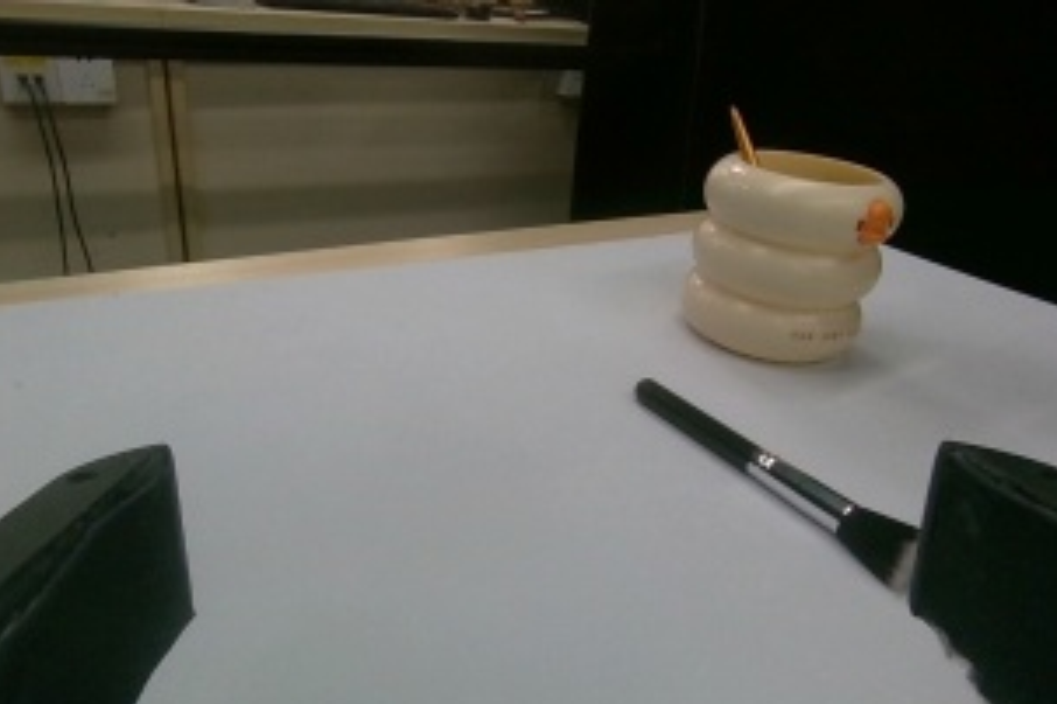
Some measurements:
Q1. If the camera had to face the cup squarely, which way would it rotate, left or right?
A1. right

Q2. If the cup slid sideways at a constant speed, which way, right or left, would get it out of the photo sooner?
A2. right

